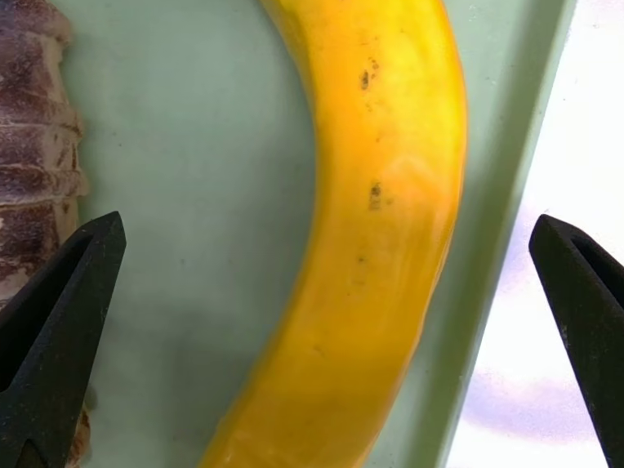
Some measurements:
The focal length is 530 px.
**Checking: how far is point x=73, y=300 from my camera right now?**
0.088 m

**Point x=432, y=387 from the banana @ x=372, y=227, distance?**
0.062 m

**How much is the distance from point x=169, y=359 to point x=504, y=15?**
0.125 m

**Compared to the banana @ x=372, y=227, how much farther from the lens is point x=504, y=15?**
0.030 m

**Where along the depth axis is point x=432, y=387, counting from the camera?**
0.147 m

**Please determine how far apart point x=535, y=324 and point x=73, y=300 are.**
0.120 m

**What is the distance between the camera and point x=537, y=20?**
0.137 m

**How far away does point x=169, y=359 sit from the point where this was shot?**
0.144 m

